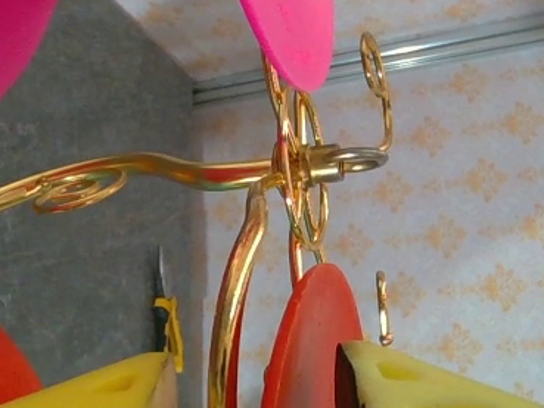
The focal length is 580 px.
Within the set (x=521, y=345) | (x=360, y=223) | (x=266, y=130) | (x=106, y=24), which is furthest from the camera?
(x=266, y=130)

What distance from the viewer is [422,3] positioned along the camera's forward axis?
29.38 inches

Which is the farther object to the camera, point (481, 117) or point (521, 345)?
point (481, 117)

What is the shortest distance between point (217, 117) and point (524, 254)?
49.8 centimetres

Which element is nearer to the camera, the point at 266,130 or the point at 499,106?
the point at 499,106

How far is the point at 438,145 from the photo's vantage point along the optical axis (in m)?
0.82

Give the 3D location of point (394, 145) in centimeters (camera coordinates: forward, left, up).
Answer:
(83.7, -17.6, 8.6)

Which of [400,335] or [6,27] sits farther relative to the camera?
[400,335]

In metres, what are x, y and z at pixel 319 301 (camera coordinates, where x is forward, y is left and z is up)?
(0.093, -0.007, -0.015)

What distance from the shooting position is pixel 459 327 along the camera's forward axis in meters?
0.76

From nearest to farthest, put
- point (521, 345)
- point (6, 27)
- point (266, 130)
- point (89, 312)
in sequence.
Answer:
1. point (6, 27)
2. point (89, 312)
3. point (521, 345)
4. point (266, 130)

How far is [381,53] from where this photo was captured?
84.3 centimetres

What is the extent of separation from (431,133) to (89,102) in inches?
18.49

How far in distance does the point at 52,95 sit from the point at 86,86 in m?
0.06

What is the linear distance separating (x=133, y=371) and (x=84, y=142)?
0.57 meters

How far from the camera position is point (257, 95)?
2.993 feet

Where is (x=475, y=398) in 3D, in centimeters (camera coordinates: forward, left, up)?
(7.3, -2.5, -2.4)

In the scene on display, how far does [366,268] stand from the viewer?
811 mm

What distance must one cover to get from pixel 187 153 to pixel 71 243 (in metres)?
0.32

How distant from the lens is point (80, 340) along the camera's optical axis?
0.57m

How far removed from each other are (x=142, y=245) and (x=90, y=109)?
17.6cm

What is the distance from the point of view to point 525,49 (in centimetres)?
80.3

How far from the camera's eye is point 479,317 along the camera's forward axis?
2.467 feet
